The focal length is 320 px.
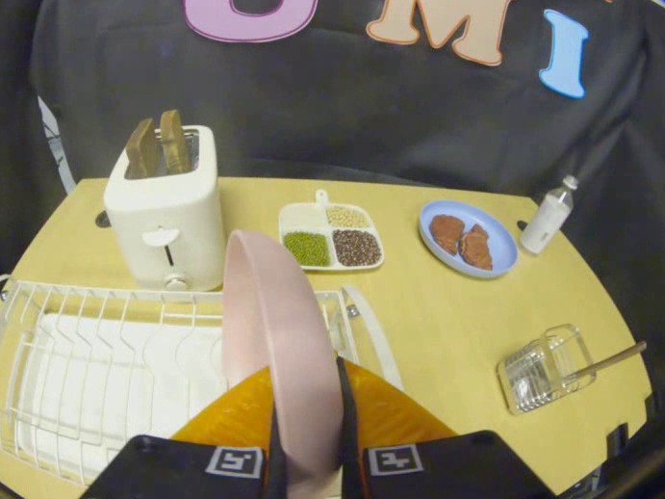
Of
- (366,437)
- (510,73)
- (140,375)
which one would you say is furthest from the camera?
(510,73)

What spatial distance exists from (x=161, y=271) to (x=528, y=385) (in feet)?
1.59

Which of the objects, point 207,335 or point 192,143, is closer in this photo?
point 207,335

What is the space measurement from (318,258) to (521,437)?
1.415 ft

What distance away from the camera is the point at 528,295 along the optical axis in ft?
1.64

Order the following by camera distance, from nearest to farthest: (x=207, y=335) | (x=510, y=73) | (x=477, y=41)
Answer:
(x=207, y=335) → (x=477, y=41) → (x=510, y=73)

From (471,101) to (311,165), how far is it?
471 mm

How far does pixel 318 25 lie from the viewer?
19.42 inches

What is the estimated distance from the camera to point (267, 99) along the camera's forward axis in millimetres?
620

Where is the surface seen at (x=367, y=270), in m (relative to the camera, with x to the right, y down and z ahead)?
(0.055, 0.037, 0.494)

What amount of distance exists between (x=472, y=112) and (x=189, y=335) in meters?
0.84

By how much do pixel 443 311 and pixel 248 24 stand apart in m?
0.71

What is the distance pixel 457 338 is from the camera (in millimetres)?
410

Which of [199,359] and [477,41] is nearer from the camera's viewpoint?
[199,359]

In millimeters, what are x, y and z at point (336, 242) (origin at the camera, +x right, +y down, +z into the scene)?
(6, -13, 512)

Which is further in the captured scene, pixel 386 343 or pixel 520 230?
pixel 520 230

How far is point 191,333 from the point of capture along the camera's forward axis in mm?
337

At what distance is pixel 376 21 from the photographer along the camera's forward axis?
0.50m

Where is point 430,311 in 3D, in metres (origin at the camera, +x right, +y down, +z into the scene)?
(0.147, 0.106, 0.446)

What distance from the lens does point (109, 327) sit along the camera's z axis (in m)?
0.31

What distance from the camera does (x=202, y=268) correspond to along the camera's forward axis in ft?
1.18

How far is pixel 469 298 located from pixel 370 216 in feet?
0.86

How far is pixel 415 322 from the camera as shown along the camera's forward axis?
1.396 feet
